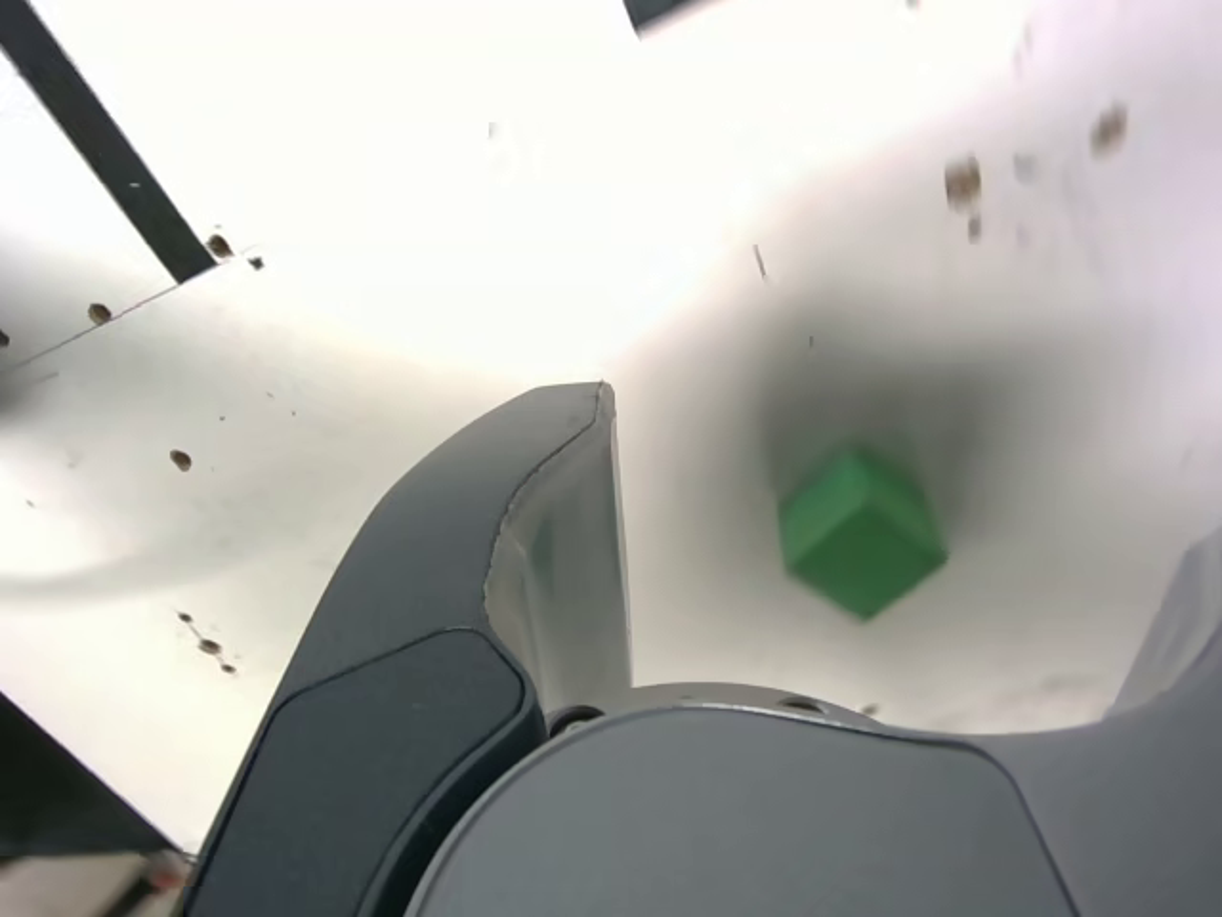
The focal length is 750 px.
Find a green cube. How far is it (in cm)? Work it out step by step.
Position in the image: (860, 530)
Opposite edges: (812, 480), (908, 591)
Size in the image = √((908 - 812)² + (591 - 480)²) = 147 px
Physical size ≈ 5.1 cm
Depth = focal length × physical size / size in the image = 750 × 5.1 / 147 = 26.0 cm
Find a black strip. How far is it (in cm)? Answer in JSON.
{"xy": [146, 205], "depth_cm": 26.1}
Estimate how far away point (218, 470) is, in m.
0.321
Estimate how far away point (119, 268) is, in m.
0.276
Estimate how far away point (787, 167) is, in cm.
22.9
